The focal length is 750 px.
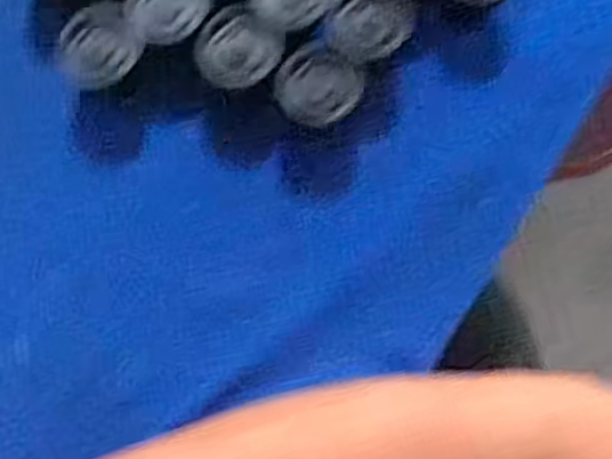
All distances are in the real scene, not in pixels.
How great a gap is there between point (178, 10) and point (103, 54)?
0.128 ft

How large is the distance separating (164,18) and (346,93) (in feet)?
0.29

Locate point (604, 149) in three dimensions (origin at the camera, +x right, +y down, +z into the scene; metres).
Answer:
(0.356, -0.098, 0.927)

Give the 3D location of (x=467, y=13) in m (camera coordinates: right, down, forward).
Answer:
(0.071, -0.096, 0.334)

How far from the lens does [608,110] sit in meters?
0.91

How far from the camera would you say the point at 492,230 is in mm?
350

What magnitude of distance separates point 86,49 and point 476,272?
0.664 feet

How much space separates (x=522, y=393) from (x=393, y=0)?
173 millimetres

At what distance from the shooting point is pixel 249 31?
12.77 inches

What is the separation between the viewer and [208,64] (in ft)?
1.06

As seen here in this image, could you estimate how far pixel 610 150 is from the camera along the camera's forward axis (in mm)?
918

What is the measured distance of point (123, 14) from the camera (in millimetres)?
323

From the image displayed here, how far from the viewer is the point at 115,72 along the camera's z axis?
12.75 inches

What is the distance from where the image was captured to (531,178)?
356 mm

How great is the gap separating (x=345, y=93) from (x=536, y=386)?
5.49 inches

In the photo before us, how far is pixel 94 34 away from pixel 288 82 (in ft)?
0.29

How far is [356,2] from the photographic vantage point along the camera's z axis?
1.079 feet

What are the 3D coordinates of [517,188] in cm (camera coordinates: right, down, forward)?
(9.7, -1.9, 35.4)
